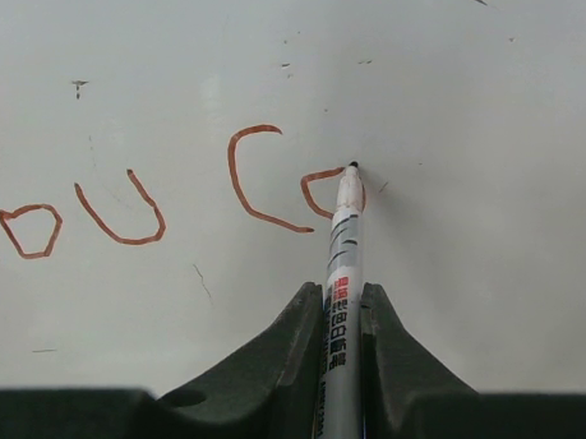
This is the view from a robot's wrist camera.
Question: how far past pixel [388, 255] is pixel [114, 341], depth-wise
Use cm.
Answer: 4

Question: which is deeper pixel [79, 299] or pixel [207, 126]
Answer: pixel [79, 299]

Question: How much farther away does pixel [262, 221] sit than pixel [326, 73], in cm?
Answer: 3

